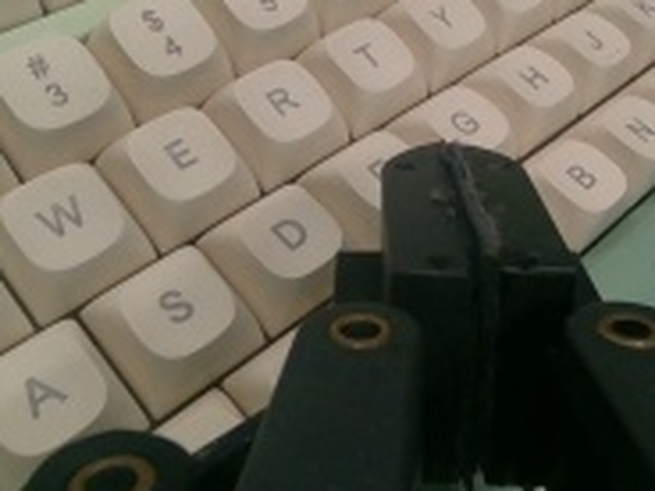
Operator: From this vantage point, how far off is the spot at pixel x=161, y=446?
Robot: roughly 6.2 centimetres
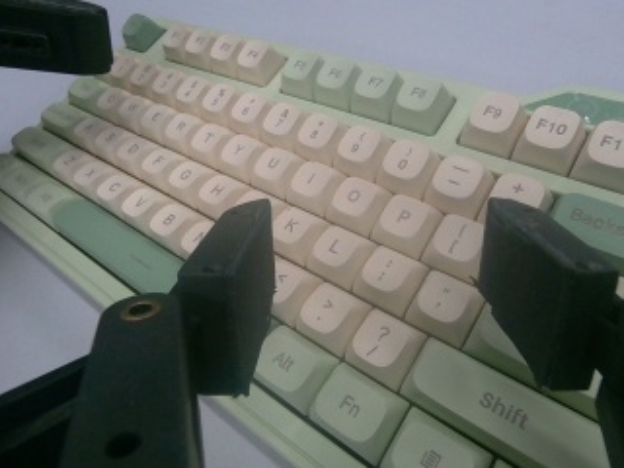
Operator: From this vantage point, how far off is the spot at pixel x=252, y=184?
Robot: roughly 16.8 centimetres
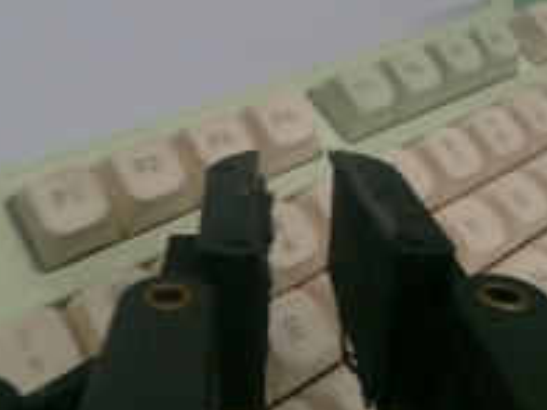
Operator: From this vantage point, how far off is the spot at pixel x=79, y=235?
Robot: roughly 12.0 centimetres
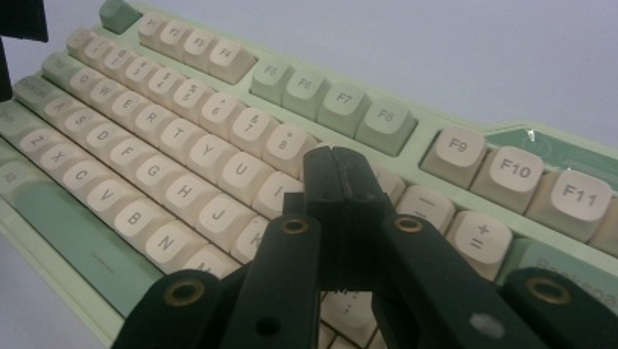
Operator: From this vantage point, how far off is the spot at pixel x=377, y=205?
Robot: roughly 7.8 centimetres
